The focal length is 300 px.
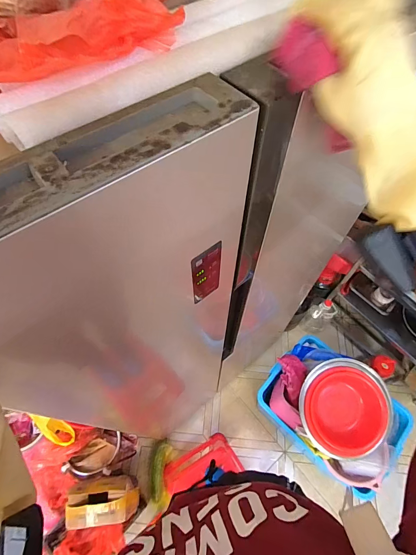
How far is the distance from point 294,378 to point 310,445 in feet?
0.969

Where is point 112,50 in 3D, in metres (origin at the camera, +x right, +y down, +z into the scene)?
(-0.089, -0.214, 0.282)

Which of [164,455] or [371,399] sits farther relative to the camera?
[164,455]

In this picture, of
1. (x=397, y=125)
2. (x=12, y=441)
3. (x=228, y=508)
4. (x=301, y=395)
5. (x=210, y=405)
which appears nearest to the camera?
(x=397, y=125)

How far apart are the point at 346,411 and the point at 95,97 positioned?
1.584 m

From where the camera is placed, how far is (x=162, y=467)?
1653 mm

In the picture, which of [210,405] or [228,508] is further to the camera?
[210,405]

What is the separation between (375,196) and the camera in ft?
0.898

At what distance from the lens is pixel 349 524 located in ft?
0.686

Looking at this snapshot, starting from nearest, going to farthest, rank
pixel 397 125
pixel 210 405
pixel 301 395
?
pixel 397 125
pixel 301 395
pixel 210 405

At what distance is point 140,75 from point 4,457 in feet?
1.303

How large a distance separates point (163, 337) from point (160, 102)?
1408mm

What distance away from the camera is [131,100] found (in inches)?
11.09

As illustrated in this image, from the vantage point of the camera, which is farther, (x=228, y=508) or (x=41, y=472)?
(x=41, y=472)

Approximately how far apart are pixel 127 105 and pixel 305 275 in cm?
175.9

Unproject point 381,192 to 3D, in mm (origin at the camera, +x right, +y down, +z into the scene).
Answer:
(156, -76, 269)

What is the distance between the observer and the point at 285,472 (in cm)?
172.2

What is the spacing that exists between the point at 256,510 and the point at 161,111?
0.372 m

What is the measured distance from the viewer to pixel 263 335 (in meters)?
1.756

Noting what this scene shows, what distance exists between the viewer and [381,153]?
25.9 cm

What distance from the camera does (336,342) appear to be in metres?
2.112

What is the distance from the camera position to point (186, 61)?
0.297 metres

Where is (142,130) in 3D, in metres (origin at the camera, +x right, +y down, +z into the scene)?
(-0.063, -0.142, 0.287)
